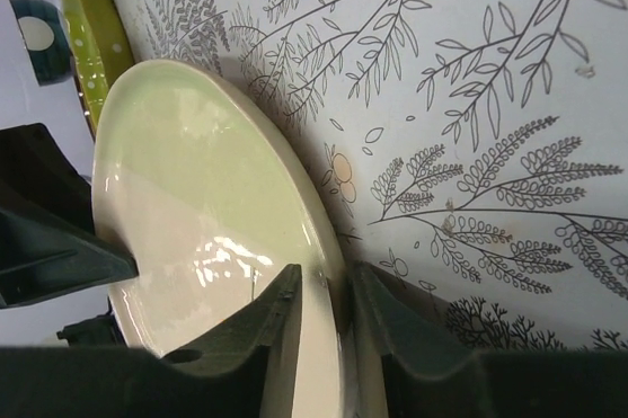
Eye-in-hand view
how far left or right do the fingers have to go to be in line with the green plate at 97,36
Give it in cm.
Best guess: 17.2 cm left.

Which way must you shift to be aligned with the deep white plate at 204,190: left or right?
Easy: left.

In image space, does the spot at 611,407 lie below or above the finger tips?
In the image, the spot at 611,407 is below the finger tips.

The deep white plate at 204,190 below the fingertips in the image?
No.

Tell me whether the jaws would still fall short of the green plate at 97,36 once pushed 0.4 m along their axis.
No.

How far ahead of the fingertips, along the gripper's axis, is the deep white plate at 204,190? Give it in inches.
Around 2.4 in forward.

